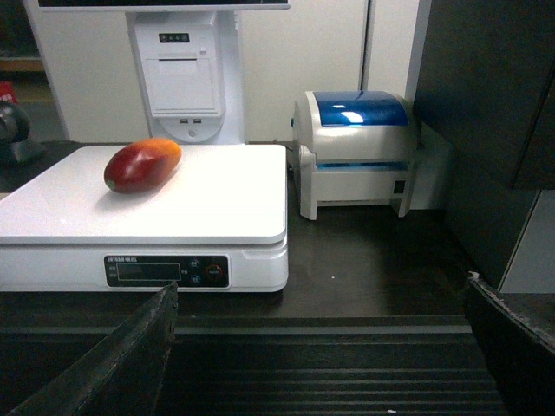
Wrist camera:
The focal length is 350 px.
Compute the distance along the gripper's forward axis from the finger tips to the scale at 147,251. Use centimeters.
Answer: 21.7
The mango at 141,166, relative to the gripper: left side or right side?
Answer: left
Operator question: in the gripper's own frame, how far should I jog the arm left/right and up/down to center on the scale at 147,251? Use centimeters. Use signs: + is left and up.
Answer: (+15.3, -14.4)
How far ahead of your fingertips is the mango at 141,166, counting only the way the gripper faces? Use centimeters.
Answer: 30.9
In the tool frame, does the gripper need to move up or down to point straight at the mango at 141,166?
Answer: down
